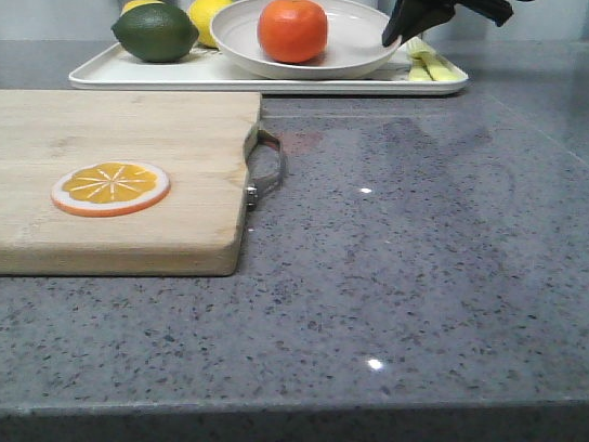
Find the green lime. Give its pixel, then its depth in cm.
(145, 34), 57.2 cm
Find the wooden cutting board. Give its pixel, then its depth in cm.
(114, 206), 24.7 cm
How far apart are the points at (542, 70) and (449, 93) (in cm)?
40.5
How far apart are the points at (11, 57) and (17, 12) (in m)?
0.065
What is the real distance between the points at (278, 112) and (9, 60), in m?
0.493
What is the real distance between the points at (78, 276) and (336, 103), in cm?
31.0
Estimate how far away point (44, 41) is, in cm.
76.0
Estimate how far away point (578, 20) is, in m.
0.759
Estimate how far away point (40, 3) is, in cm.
73.7
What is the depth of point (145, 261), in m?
0.228
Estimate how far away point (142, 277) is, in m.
0.230
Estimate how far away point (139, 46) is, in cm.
57.7
